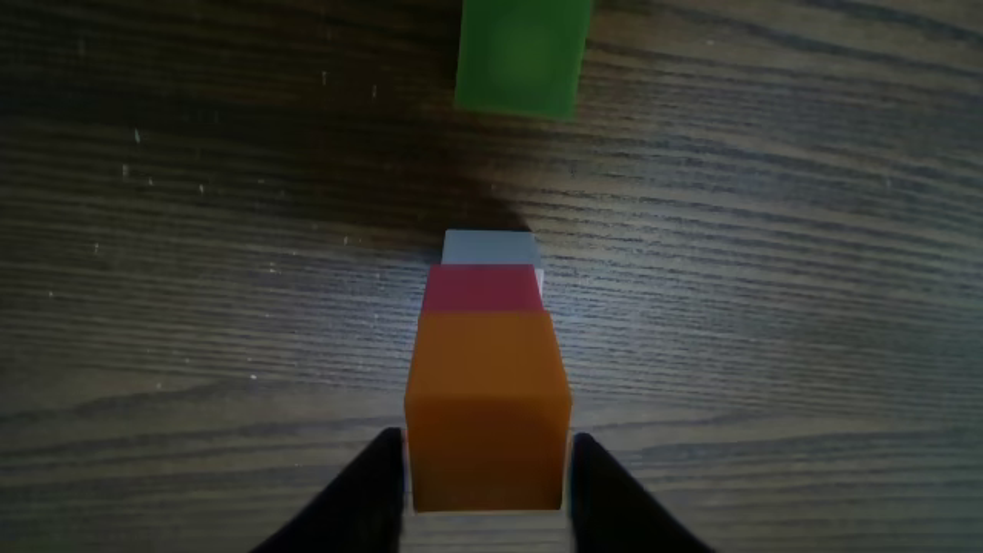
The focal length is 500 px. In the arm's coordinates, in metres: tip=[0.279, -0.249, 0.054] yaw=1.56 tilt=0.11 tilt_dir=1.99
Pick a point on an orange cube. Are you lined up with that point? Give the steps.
Orange cube: pixel (487, 403)
Going straight down, the gripper lands at: (481, 461)
Gap right in the picture ≈ 0.001 m
Gap up in the picture ≈ 0.020 m
Picture right, in the arm's axes = (cos(yaw), sin(yaw)) = (cos(1.56), sin(1.56)) = (0.011, 1.000)
Picture up, in the arm's axes = (-sin(yaw), cos(yaw)) = (-1.000, 0.011)
Move = gap right * picture right + gap up * picture up = 0.001 * (0.011, 1.000) + 0.020 * (-1.000, 0.011) = (-0.020, 0.001) m
Target = tip + move = (0.279, -0.249) + (-0.020, 0.001) = (0.259, -0.248) m
Length of the move = sqrt((-0.020)^2 + 0.001^2) = 0.02002 m
Lined up (within 0.02 m)? 0.02002 >= 0.02, so no
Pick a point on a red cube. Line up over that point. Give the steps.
Red cube: pixel (484, 289)
Going straight down, the gripper lands at: (481, 461)
Gap right in the picture ≈ 0.002 m
Gap up in the picture ≈ 0.025 m
Picture right, in the arm's axes = (cos(yaw), sin(yaw)) = (cos(1.56), sin(1.56)) = (0.011, 1.000)
Picture up, in the arm's axes = (-sin(yaw), cos(yaw)) = (-1.000, 0.011)
Move = gap right * picture right + gap up * picture up = 0.002 * (0.011, 1.000) + 0.025 * (-1.000, 0.011) = (-0.025, 0.002) m
Target = tip + move = (0.279, -0.249) + (-0.025, 0.002) = (0.254, -0.247) m
Length of the move = sqrt((-0.025)^2 + 0.002^2) = 0.025 m
Lined up to begin with (within 0.02 m)? 0.025 >= 0.02, so no
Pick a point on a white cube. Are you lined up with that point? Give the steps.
White cube: pixel (492, 245)
Going straight down, the gripper lands at: (481, 461)
Gap right in the picture ≈ 0.006 m
Gap up in the picture ≈ 0.024 m
Picture right, in the arm's axes = (cos(yaw), sin(yaw)) = (cos(1.56), sin(1.56)) = (0.011, 1.000)
Picture up, in the arm's axes = (-sin(yaw), cos(yaw)) = (-1.000, 0.011)
Move = gap right * picture right + gap up * picture up = 0.006 * (0.011, 1.000) + 0.024 * (-1.000, 0.011) = (-0.024, 0.006) m
Target = tip + move = (0.279, -0.249) + (-0.024, 0.006) = (0.255, -0.243) m
Length of the move = sqrt((-0.024)^2 + 0.006^2) = 0.025 m
Lined up (within 0.02 m)? 0.025 >= 0.02, so no
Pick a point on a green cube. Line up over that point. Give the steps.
Green cube: pixel (522, 56)
Going straight down, the gripper lands at: (481, 461)
Gap right in the picture ≈ 0.011 m
Gap up in the picture ≈ 0.072 m
Picture right, in the arm's axes = (cos(yaw), sin(yaw)) = (cos(1.56), sin(1.56)) = (0.011, 1.000)
Picture up, in the arm's axes = (-sin(yaw), cos(yaw)) = (-1.000, 0.011)
Move = gap right * picture right + gap up * picture up = 0.011 * (0.011, 1.000) + 0.072 * (-1.000, 0.011) = (-0.072, 0.012) m
Target = tip + move = (0.279, -0.249) + (-0.072, 0.012) = (0.207, -0.237) m
Length of the move = sqrt((-0.072)^2 + 0.012^2) = 0.073 m
Lined up to begin with (within 0.02 m)? 0.073 >= 0.02, so no
